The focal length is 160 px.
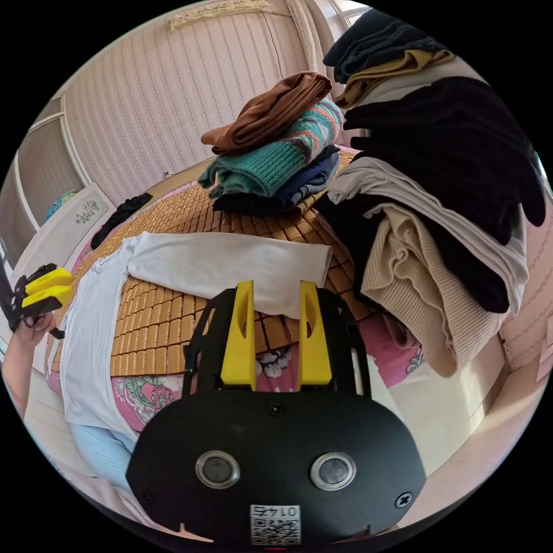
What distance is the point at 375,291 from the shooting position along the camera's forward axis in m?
0.14

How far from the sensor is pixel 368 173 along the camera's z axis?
0.461 feet

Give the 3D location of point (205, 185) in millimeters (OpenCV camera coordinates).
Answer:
(-172, -236, 333)

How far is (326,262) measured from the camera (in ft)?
0.79

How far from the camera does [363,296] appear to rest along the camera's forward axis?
159mm

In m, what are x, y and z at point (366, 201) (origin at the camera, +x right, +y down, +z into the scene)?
(0.106, -0.095, 0.159)

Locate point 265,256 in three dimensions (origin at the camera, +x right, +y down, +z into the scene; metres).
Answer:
(-0.018, -0.045, 0.275)

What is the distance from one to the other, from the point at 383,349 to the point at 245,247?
27.5 cm

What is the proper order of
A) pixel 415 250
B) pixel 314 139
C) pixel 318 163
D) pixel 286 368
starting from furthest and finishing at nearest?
pixel 318 163
pixel 314 139
pixel 286 368
pixel 415 250

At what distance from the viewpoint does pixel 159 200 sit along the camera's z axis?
2.489 ft

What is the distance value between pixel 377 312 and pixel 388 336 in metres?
0.03

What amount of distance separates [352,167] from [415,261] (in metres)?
0.13

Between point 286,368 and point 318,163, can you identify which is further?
point 318,163

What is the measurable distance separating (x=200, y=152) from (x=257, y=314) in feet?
6.20

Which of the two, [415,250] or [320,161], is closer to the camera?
[415,250]

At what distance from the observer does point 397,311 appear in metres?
0.13

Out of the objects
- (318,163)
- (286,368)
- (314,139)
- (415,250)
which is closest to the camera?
(415,250)

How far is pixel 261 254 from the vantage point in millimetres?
279

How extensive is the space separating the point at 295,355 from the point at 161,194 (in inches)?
50.08

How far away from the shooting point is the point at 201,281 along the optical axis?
0.27 m

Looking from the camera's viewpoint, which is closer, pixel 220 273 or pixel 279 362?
pixel 279 362

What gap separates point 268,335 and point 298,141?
1.079ft

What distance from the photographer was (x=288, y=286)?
0.760 ft
